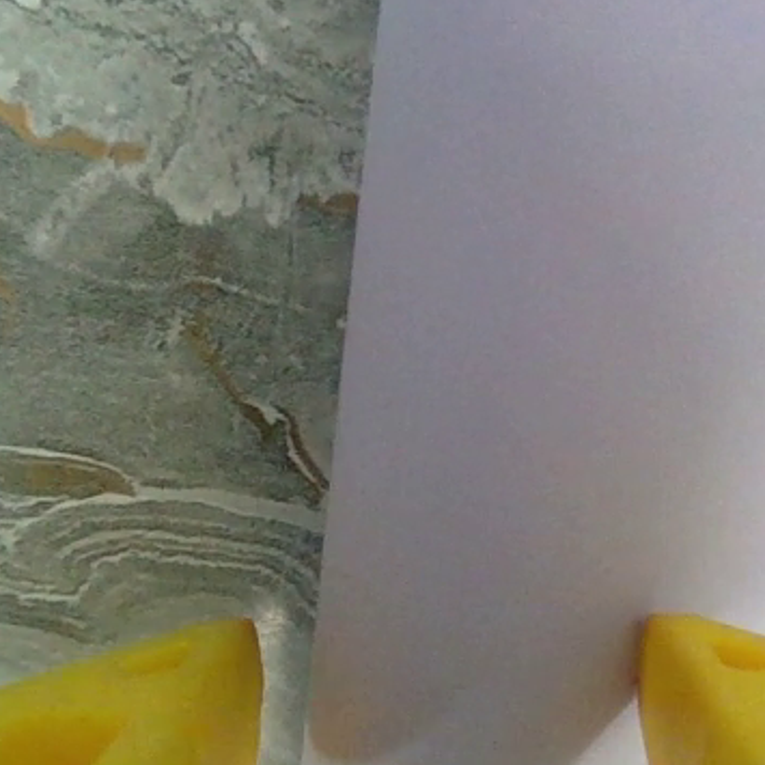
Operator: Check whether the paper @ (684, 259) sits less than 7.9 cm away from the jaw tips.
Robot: yes
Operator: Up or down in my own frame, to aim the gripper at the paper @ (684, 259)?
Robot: up
